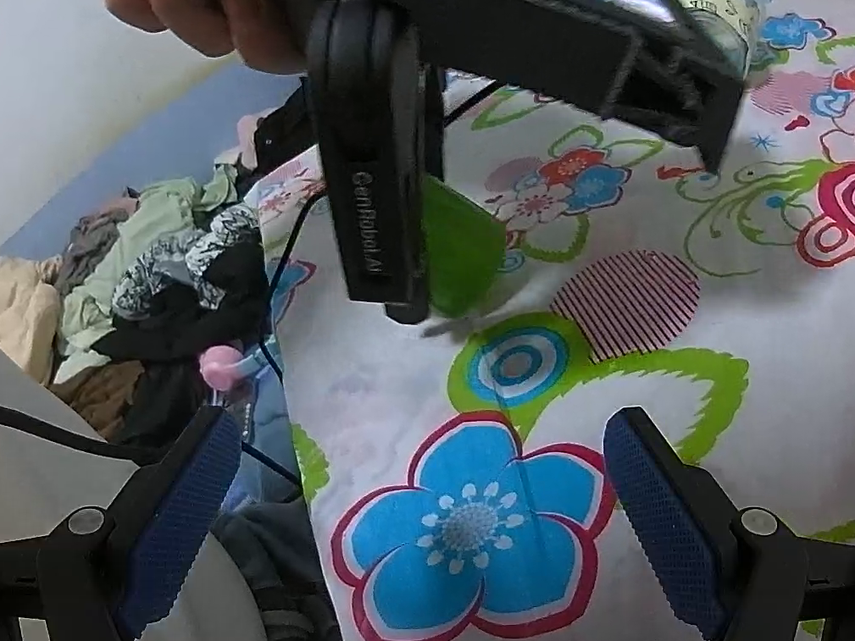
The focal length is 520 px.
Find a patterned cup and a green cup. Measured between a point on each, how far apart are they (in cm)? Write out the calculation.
Patterned cup: at (720, 1), depth ≈ 24.2 cm
Green cup: at (463, 246), depth ≈ 20.8 cm
Gap across the image ≈ 22.1 cm
Depth gap = 24.2 − 20.8 = 3.4 cm
Total distance = √(gap across the image² + depth gap²) = √(22.1² + 3.4²) = 22.4 cm
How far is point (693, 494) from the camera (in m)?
0.078
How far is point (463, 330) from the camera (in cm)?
22.1
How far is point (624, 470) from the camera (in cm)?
10.2
